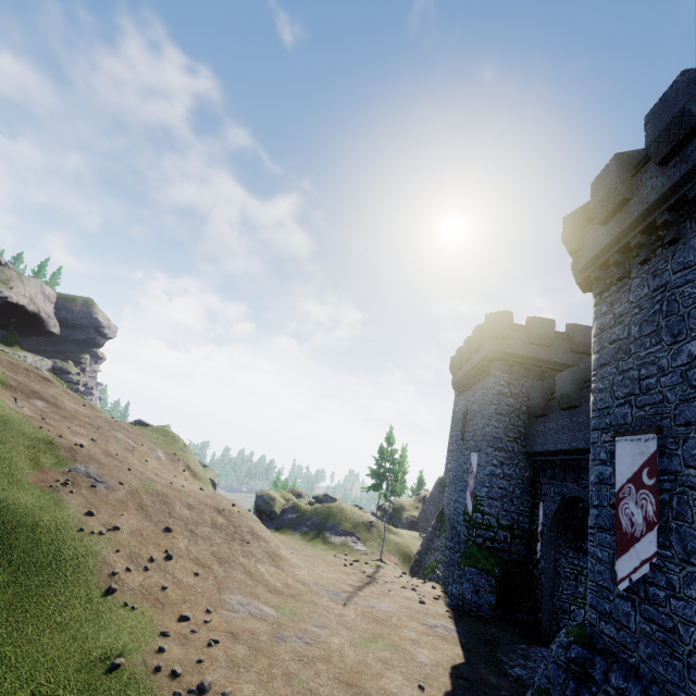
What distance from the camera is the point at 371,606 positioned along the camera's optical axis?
606 inches

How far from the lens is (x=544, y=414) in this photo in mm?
19062

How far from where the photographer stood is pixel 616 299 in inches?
452

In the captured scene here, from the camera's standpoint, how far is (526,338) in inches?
891

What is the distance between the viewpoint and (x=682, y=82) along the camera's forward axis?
8945 millimetres

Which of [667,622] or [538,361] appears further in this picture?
[538,361]

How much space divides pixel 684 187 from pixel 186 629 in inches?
724

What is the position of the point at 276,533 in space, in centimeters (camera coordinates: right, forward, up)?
(-641, 3131, -1668)

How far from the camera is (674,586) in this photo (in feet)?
24.5

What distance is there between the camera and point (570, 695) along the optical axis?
898cm

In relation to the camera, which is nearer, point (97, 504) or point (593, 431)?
point (593, 431)

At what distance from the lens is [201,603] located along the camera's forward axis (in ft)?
38.7

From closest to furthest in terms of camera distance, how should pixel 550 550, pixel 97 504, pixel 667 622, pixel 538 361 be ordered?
pixel 667 622
pixel 97 504
pixel 550 550
pixel 538 361

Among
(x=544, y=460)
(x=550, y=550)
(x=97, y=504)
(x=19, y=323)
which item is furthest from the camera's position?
(x=19, y=323)

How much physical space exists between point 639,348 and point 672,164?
5035mm

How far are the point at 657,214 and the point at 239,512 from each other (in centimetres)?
2151

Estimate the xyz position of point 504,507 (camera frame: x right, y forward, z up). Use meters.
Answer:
(8.97, 20.00, -9.16)

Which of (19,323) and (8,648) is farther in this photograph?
(19,323)

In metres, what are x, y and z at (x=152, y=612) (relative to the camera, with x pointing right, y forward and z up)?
(-5.89, 10.49, -7.98)

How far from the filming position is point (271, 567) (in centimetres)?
1623

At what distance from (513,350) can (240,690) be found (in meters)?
20.9

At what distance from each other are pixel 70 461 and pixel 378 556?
2125 cm

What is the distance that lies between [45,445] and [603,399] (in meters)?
23.5
